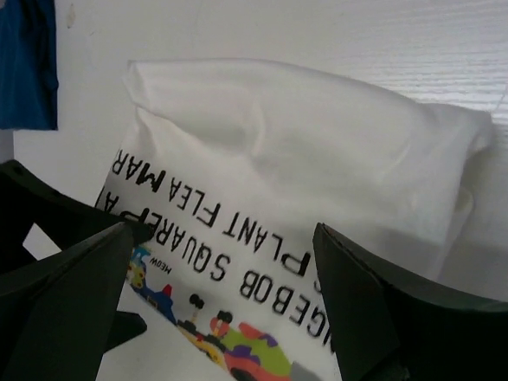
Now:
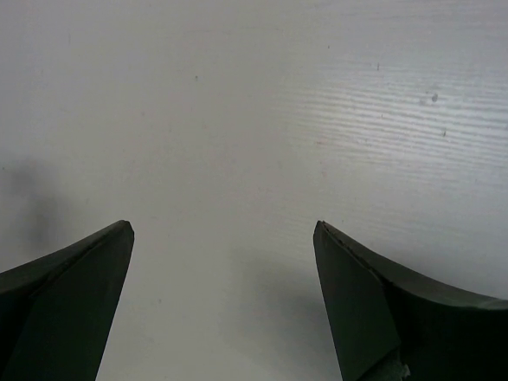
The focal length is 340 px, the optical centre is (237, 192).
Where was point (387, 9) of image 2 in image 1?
hidden
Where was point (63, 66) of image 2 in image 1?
hidden
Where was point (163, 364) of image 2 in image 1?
out of view
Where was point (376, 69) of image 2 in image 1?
hidden
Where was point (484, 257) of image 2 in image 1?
out of view
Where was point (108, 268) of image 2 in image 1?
on the gripper
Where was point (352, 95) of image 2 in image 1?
hidden
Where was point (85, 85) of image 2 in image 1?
hidden
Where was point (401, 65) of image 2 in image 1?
hidden
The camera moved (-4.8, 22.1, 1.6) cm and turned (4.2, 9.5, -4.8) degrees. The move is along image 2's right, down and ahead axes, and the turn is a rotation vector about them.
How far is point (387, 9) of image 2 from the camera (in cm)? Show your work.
Same point in image 1: hidden, so can't triangulate
Depth ≈ 21.6 cm
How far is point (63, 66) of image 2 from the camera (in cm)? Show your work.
Same point in image 1: hidden, so can't triangulate
Depth ≈ 40.3 cm
